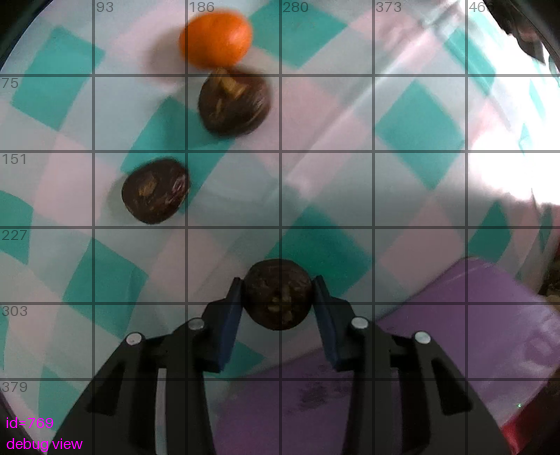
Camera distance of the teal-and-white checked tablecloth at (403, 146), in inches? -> Roughly 5.2 inches
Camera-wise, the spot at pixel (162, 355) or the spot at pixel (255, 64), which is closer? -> The spot at pixel (162, 355)
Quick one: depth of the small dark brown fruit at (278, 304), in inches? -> Roughly 4.4 inches
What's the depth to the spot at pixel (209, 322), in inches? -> Roughly 3.2 inches
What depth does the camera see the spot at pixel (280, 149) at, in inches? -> Roughly 5.4 inches
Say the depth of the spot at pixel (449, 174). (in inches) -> Roughly 5.2 inches
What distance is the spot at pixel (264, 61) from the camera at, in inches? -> Roughly 4.6 inches
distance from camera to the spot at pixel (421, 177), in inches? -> Roughly 5.4 inches
